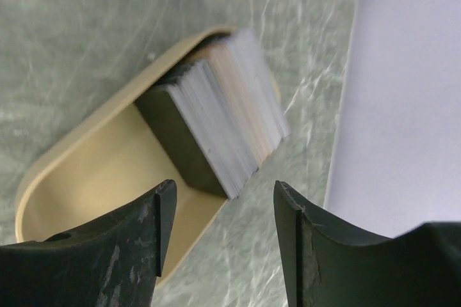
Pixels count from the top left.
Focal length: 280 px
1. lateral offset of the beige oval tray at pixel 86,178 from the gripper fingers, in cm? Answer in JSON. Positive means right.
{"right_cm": -9}
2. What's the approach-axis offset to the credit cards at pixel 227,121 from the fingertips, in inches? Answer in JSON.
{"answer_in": 2}
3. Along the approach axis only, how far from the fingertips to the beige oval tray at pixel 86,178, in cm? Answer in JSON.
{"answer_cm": 2}
